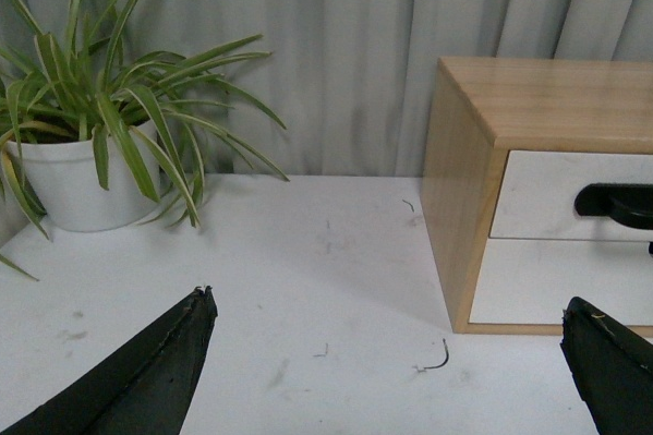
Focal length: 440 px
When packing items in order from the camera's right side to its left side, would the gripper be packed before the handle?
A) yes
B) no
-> B
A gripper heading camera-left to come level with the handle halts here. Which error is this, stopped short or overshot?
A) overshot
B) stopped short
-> A
